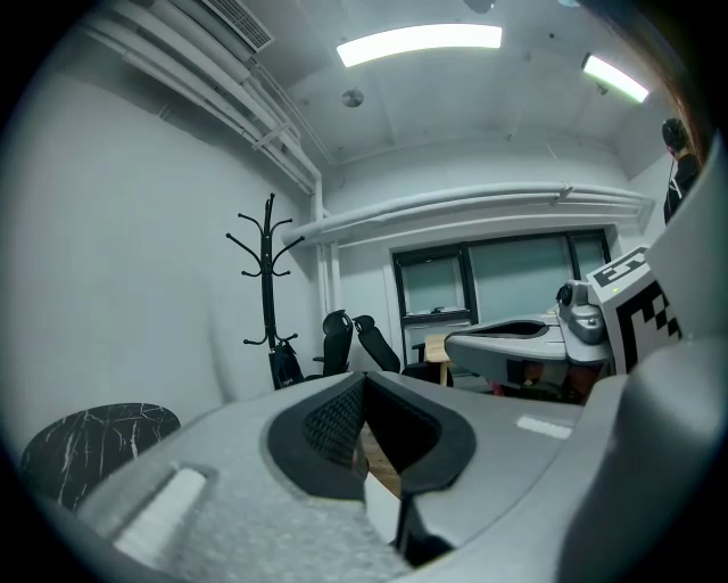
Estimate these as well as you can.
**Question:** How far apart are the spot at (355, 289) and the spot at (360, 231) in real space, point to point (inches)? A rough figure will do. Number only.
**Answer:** 29

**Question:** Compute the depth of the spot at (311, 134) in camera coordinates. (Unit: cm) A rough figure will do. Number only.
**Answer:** 155

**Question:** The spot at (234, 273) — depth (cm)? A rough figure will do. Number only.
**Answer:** 128

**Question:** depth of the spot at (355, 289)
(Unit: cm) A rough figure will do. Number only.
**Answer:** 219

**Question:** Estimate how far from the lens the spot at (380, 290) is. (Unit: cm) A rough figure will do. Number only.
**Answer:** 209

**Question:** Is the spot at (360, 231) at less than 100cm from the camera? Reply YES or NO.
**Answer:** NO

